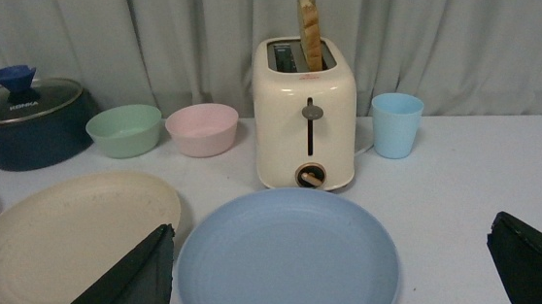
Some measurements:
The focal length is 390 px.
Forward gap along the gripper's axis between gripper tips and the blue plate located at column 289, row 273? If something is missing from the image, reply 'can't see it'. Answer: Approx. 20.6 cm.
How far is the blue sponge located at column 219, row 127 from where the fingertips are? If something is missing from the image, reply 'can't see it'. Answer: can't see it
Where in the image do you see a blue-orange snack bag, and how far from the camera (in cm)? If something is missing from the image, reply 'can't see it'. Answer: can't see it
